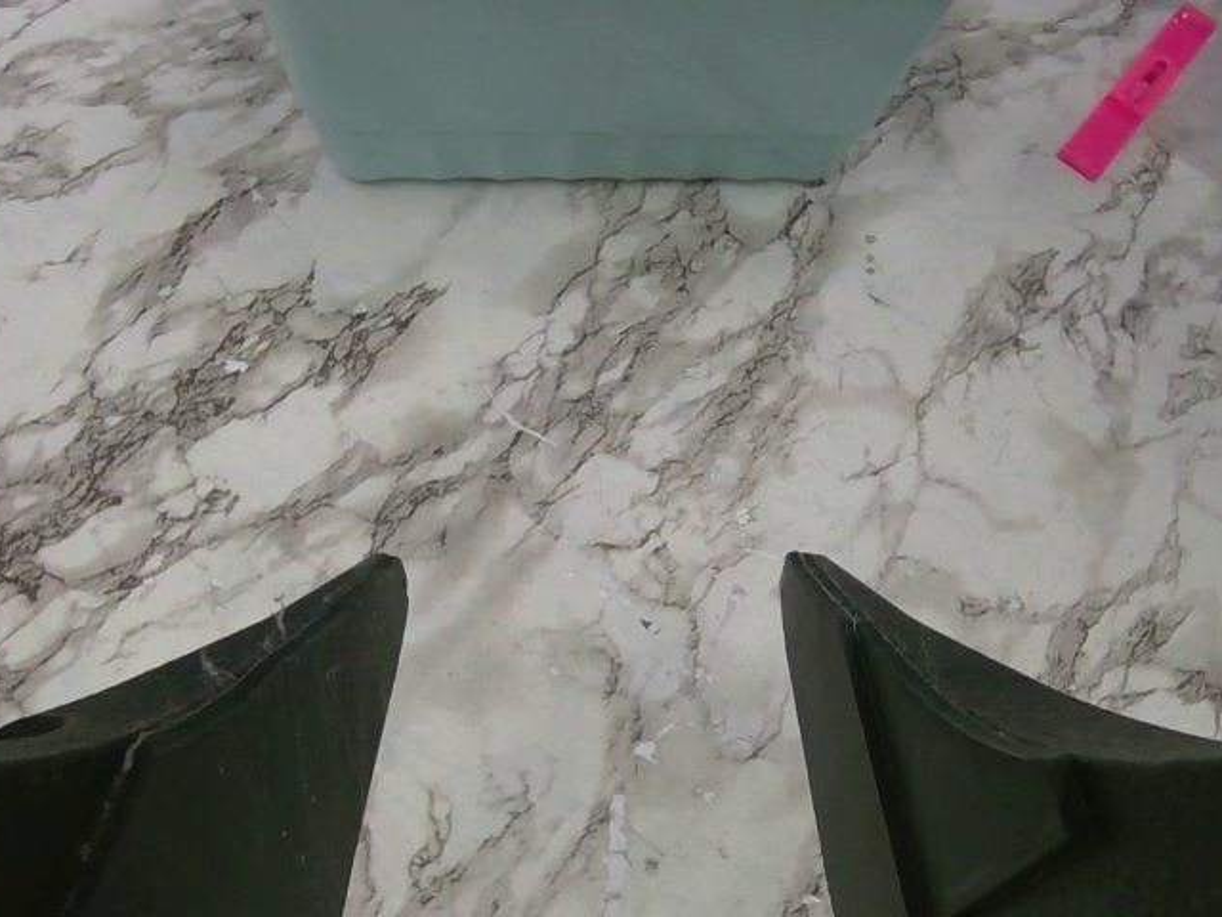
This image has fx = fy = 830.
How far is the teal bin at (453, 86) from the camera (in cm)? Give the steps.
Real size ≈ 24.5 cm
Edges: (294, 89), (896, 89)
Size in pixels = 896 − 294 = 602 px
Distance from the camera = focal length × real size ÷ size in pixels = 830 × 24.5 ÷ 602 = 33.8 cm
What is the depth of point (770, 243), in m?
0.40
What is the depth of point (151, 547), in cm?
30.4
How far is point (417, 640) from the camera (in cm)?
30.5
